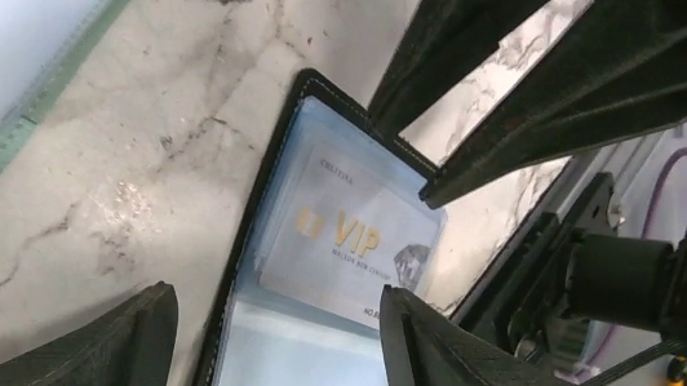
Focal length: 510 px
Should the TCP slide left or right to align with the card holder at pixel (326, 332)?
right
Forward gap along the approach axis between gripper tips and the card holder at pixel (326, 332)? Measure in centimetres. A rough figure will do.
2 centimetres
